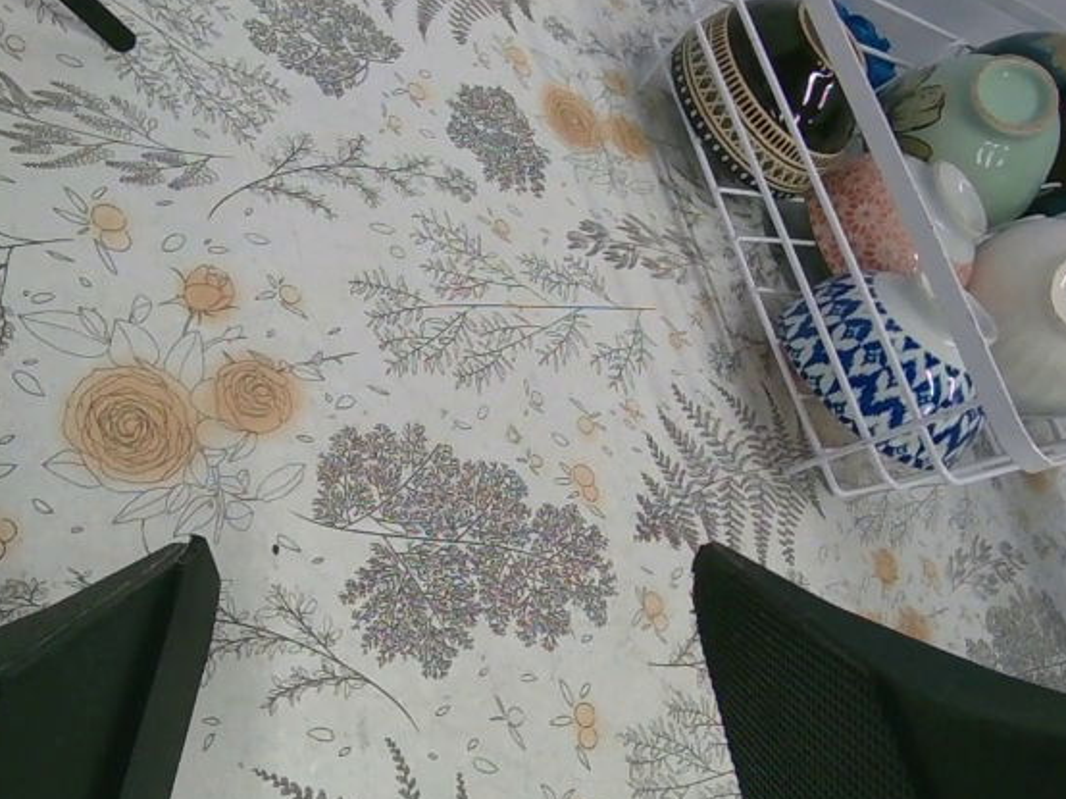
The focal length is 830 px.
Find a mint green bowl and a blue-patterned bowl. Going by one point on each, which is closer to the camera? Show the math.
Mint green bowl: at (968, 106), depth ~ 49.0 cm
Blue-patterned bowl: at (907, 305), depth ~ 39.4 cm
Comparison: 39.4 < 49.0
Closer to the camera: blue-patterned bowl
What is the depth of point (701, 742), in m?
0.330
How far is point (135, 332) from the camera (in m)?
0.260
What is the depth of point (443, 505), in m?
0.302
